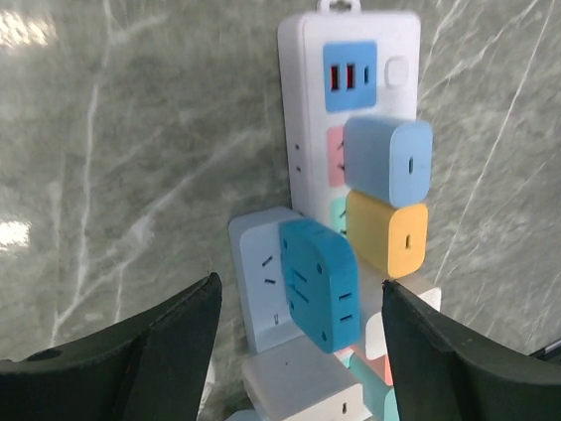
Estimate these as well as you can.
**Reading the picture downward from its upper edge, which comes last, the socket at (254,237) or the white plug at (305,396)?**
the white plug

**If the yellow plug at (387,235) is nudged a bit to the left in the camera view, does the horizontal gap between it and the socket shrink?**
yes

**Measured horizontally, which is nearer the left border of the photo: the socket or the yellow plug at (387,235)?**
the socket

